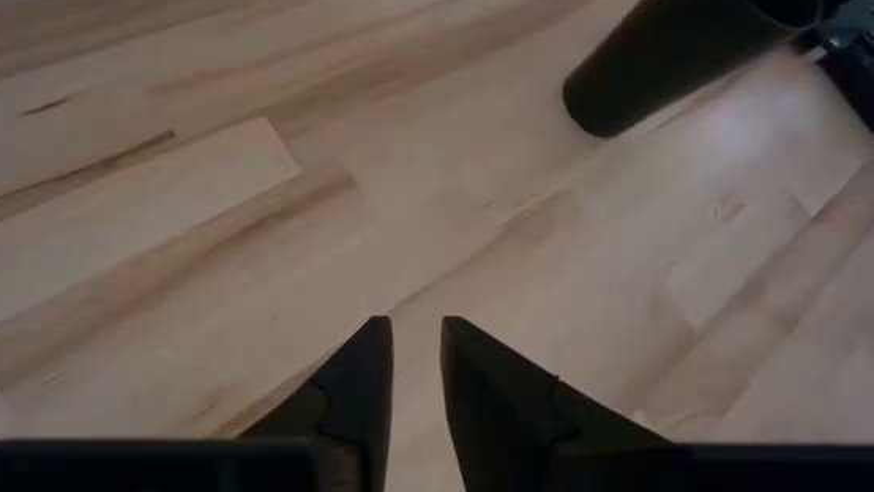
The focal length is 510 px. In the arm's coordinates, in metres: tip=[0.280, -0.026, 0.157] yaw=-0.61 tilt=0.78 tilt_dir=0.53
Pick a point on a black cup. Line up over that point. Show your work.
Black cup: at (718, 13)
Spot straight below the gripper: (267, 400)
Error right in the picture ≈ 0.199 m
Error up in the picture ≈ 0.193 m
Picture right, in the arm's axes = (cos(yaw), sin(yaw)) = (cos(-0.61), sin(-0.61)) = (0.820, -0.573)
Picture up, in the arm's axes = (-sin(yaw), cos(yaw)) = (0.573, 0.820)
Move = error right · picture right + error up · picture up = 0.199 · (0.820, -0.573) + 0.193 · (0.573, 0.820) = (0.274, 0.044) m
Target = tip + move = (0.280, -0.026) + (0.274, 0.044) = (0.554, 0.018) m
Length of the move = √(0.274² + 0.044²) = 0.278 m
Lined up before the move (within 0.02 m)? 0.278 ≥ 0.02, so no
